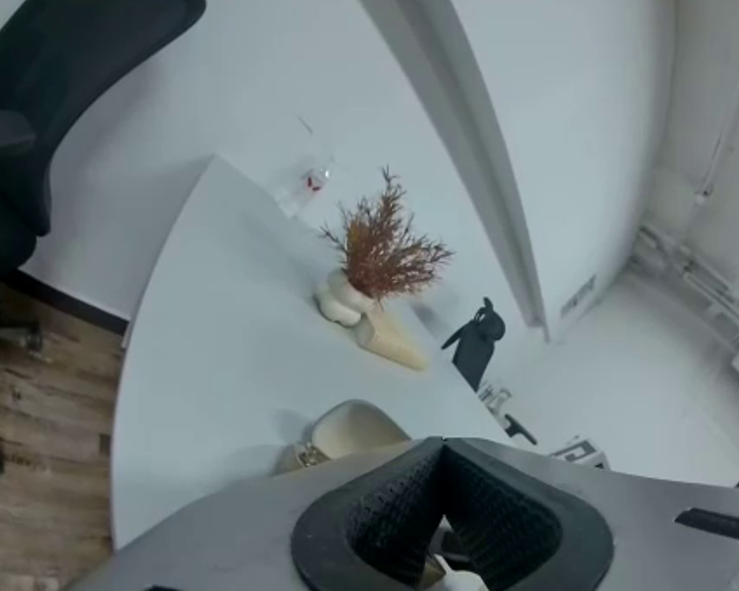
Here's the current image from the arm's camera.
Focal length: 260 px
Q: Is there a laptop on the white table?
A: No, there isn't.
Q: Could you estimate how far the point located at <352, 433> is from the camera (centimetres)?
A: Around 24.8 cm.
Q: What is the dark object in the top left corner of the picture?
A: A black office chair
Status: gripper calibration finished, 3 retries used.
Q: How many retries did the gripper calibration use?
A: 3 retries
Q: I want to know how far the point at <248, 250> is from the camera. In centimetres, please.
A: Looks like 46.7 cm.
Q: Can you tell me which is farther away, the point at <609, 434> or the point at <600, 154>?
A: The point at <609, 434> is the farther one.
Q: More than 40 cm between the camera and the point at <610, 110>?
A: Yes
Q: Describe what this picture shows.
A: A tilted view from above a gripper shows a white table holding a cream vase of reddish-brown dried plants, a beige cylinder-like object and a beige bowl-like object, with a black chair and a wood-look floor to the left.
